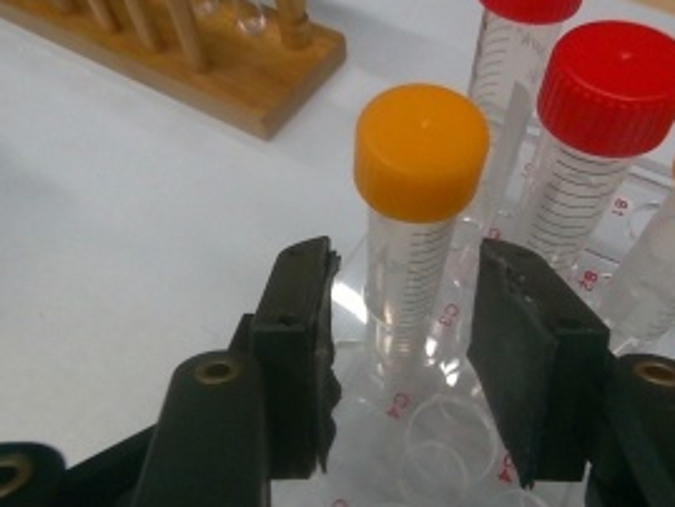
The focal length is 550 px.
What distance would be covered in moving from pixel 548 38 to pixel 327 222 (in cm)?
12.8

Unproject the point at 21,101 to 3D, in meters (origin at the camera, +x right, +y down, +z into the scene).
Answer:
(-0.156, -0.075, 0.272)

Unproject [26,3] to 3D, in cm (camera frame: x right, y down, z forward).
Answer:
(-16.4, -13.2, 29.0)

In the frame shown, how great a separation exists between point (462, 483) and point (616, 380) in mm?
110

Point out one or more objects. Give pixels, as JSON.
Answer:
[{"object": "clear plastic rack", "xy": [623, 257]}]

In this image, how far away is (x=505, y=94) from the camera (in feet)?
0.40

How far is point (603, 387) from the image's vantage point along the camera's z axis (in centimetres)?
7.0

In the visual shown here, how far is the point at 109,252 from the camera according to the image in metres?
0.22

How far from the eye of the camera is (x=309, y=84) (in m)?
0.26

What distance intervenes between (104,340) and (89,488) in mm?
149

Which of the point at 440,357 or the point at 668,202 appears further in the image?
the point at 440,357

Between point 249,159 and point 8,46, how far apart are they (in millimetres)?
164

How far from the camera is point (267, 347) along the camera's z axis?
73mm

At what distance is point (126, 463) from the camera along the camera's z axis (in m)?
0.07

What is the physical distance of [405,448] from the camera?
0.559ft

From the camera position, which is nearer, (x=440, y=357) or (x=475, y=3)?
(x=440, y=357)

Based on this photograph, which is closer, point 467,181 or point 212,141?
point 467,181

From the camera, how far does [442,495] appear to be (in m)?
0.16
